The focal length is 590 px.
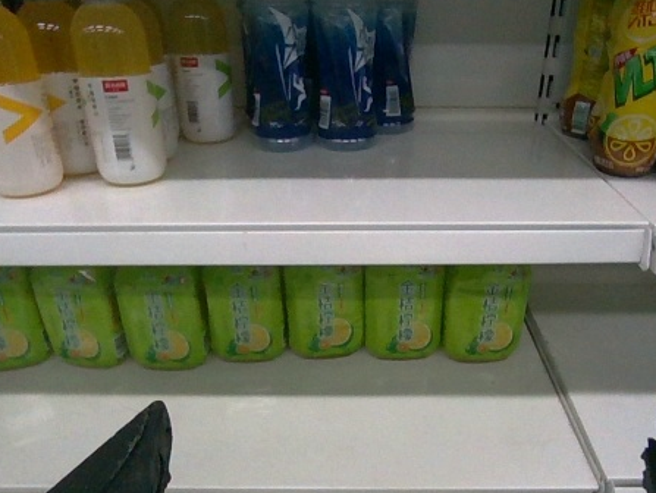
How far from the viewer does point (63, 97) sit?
57.5 cm

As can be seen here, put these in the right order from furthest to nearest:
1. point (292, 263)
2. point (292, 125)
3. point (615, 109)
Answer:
point (292, 125), point (615, 109), point (292, 263)

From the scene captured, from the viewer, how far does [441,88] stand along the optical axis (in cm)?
78.8

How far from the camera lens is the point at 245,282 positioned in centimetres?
68.2

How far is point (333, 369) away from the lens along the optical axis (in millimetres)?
730

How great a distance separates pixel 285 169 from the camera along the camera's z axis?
628mm

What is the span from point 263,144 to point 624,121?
384 millimetres

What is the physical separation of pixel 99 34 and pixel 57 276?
0.288 meters

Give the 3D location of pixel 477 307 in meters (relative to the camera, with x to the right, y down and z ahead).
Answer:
(0.181, 0.073, 0.693)

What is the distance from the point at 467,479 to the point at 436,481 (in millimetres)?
32

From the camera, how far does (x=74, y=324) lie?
71.0 cm

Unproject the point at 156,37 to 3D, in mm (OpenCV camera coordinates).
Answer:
(-163, -199, 575)

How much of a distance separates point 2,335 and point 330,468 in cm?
43.4

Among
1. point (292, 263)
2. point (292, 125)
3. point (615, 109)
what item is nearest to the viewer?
point (292, 263)

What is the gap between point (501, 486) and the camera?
568 mm

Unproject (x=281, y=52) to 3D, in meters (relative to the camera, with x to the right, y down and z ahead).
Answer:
(-0.049, -0.207, 0.637)

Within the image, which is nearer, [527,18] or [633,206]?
[633,206]

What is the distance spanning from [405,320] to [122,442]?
0.640 metres

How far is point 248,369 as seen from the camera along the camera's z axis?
2.404 ft

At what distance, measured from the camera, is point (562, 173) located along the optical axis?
23.79 inches

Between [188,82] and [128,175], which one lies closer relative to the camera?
[128,175]

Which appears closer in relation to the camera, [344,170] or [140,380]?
[344,170]

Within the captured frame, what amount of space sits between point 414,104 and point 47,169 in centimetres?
46.4
